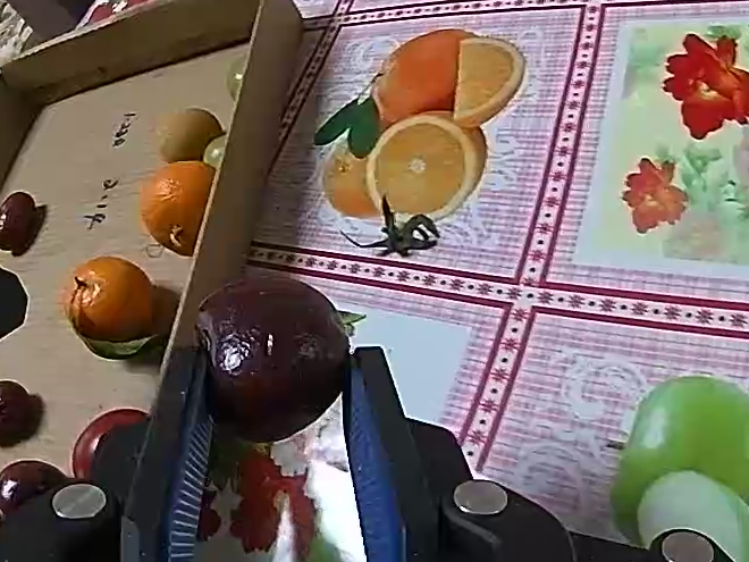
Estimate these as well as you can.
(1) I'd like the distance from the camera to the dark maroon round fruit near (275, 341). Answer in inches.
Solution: ~4.5 in
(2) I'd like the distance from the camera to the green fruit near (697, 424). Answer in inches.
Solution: ~5.5 in
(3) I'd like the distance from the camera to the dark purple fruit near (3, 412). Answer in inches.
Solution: ~10.0 in
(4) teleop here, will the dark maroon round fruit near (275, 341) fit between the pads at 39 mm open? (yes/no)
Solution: yes
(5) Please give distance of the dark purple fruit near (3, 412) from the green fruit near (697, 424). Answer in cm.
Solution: ~24.0 cm
